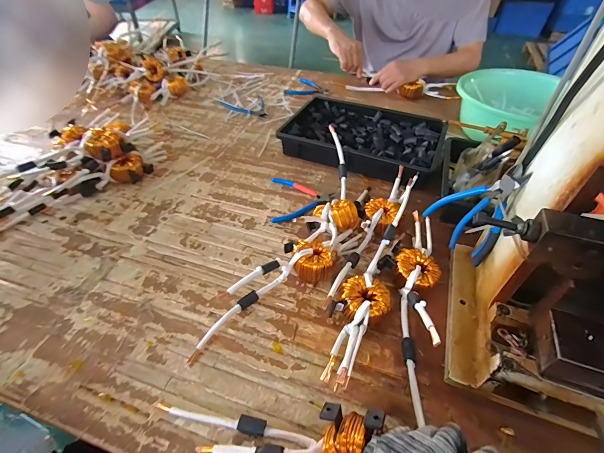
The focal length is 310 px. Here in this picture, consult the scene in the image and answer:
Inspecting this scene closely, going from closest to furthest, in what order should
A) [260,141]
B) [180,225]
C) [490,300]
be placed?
1. [490,300]
2. [180,225]
3. [260,141]

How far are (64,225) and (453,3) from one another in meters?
1.320

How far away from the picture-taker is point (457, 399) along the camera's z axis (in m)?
0.391

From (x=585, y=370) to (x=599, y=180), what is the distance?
0.603 feet

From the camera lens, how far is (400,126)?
808mm

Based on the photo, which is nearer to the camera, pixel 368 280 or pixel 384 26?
pixel 368 280

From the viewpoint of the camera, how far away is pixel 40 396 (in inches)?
15.09

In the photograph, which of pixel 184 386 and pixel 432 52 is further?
pixel 432 52

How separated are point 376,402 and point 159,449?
25.7 cm

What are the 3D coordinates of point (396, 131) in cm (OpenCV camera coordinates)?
(24.1, -24.0, 78.3)

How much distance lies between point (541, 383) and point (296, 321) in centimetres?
29.5

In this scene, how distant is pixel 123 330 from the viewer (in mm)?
446

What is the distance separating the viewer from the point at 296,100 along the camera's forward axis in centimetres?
103.2

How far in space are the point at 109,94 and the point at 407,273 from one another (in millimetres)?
1089

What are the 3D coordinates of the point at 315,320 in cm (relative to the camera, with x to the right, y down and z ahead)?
(2.0, 14.1, 46.2)

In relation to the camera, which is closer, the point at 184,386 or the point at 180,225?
the point at 184,386

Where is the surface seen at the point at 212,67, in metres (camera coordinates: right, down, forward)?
(-0.335, -0.595, 1.157)

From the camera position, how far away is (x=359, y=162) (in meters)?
0.704

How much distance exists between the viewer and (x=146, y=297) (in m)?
0.488

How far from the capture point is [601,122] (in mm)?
271

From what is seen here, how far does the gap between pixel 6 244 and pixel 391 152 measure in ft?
2.607

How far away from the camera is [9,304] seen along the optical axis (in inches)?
18.72

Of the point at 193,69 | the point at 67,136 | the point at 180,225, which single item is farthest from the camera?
the point at 193,69
